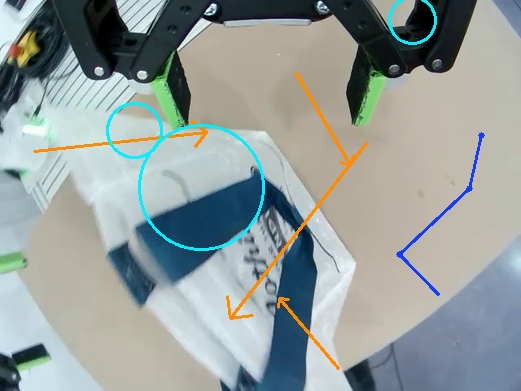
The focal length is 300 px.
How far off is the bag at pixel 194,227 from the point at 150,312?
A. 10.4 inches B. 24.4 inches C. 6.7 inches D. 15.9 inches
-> D.
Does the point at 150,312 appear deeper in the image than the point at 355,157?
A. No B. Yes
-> B.
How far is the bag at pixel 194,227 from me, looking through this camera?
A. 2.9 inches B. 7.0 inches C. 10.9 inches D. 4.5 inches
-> B.
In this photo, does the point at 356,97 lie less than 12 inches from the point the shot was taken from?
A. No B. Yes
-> B.
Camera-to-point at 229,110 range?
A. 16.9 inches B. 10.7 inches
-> A.
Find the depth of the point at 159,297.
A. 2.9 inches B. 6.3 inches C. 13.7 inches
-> B.
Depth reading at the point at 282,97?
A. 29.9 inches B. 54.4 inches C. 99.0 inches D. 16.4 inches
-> D.
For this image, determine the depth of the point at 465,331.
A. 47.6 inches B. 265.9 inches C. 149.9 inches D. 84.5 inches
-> A.
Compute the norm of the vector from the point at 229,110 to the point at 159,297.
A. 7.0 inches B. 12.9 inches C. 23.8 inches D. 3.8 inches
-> B.
